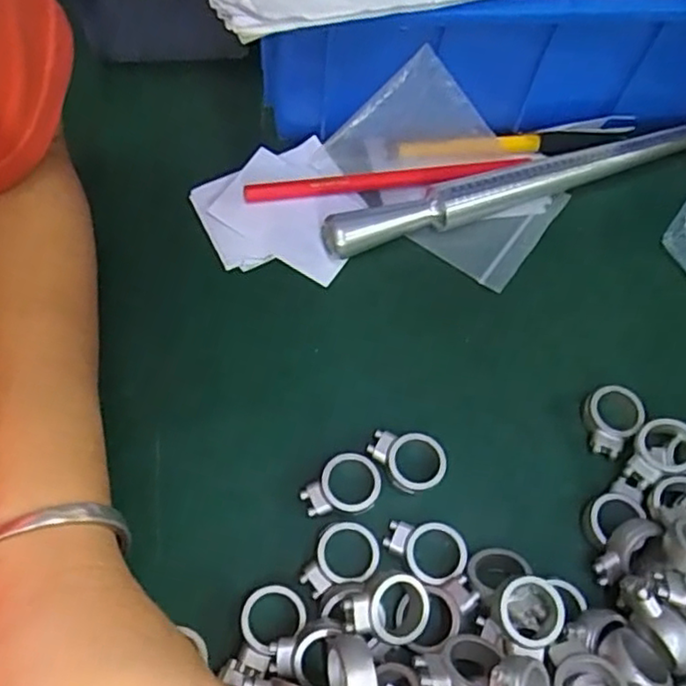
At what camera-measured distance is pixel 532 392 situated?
30.7 cm

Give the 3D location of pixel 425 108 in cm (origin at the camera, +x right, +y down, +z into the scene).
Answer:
(4.3, -12.1, 34.4)

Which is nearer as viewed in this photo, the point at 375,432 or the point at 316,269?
the point at 375,432

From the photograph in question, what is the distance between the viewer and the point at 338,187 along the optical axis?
345mm

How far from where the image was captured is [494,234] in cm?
35.5

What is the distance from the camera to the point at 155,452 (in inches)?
10.91

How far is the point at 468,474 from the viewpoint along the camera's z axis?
0.28 m

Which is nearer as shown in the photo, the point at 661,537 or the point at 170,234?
the point at 661,537

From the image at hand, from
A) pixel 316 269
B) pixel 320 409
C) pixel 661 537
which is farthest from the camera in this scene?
pixel 316 269

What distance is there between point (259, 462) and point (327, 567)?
56mm

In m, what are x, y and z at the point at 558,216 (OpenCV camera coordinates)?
(0.117, -0.068, 0.356)

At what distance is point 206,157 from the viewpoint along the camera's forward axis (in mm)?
360

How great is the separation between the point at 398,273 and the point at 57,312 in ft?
0.55

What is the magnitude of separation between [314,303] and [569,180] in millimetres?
154

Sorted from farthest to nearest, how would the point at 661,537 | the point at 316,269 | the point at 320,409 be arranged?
the point at 316,269 > the point at 320,409 > the point at 661,537

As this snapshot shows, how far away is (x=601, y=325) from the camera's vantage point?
12.92 inches

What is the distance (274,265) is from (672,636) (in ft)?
0.77

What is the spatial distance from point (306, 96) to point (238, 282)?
11.5 centimetres

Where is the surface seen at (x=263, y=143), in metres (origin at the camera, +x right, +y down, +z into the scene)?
(-0.043, -0.106, 0.353)

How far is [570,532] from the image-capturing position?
0.28 m

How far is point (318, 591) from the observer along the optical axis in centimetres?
25.0

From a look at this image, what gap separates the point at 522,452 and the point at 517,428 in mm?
11
